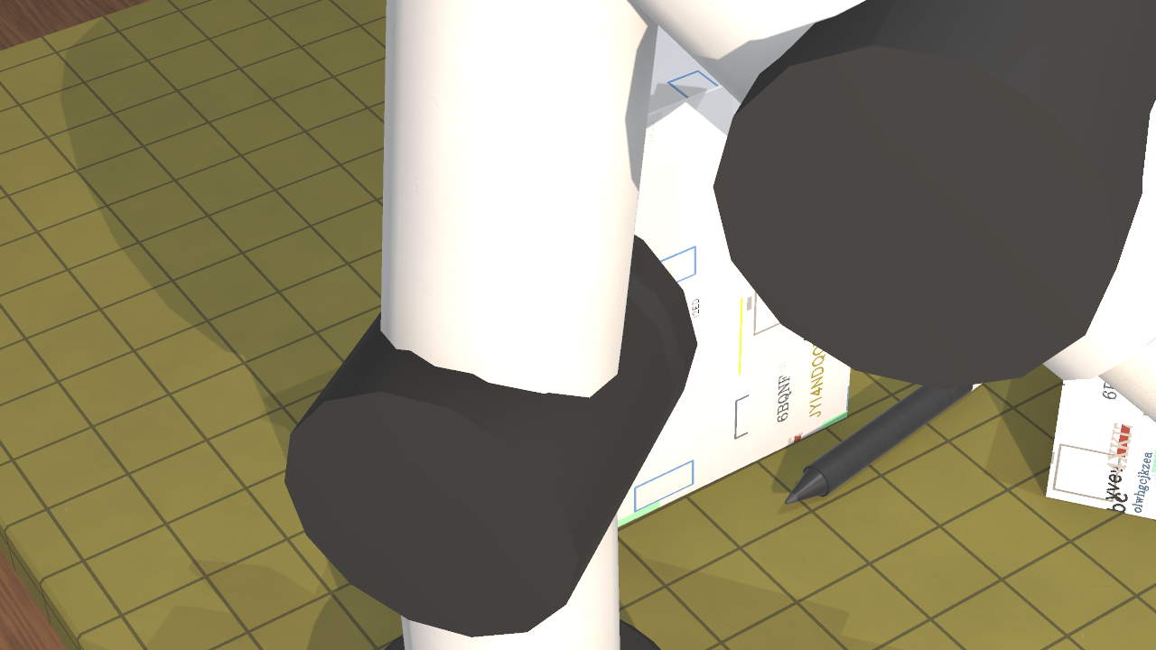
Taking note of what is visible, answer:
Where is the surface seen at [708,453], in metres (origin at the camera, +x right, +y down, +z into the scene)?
(0.059, 0.058, 0.990)

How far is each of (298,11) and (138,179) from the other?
0.19m

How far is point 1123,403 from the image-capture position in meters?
0.94

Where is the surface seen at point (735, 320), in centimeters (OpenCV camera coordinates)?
(6.8, -0.2, 95.1)

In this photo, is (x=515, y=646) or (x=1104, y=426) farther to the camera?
(x=1104, y=426)

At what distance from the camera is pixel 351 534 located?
732 millimetres

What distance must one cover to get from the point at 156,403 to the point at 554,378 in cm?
41.3

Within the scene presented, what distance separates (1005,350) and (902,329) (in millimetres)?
27

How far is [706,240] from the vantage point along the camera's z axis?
913mm

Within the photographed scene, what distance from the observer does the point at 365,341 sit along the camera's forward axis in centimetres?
72.7

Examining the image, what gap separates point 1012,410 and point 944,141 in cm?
51.9

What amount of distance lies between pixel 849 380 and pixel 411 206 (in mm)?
405

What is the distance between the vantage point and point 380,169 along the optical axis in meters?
1.20

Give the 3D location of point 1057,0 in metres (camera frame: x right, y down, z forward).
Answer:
(0.121, -0.082, 0.553)

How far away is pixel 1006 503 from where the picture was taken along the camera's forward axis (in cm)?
98.9

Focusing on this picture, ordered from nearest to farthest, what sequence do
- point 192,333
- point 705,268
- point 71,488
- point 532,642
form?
point 532,642, point 705,268, point 71,488, point 192,333

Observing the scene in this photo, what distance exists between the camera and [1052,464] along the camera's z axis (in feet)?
3.21

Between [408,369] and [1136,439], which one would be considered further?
[1136,439]

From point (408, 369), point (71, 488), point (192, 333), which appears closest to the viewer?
point (408, 369)

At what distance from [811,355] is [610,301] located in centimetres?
31.9

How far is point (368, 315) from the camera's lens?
1105mm

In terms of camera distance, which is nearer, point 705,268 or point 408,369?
point 408,369

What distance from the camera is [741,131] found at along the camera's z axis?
55.9 centimetres
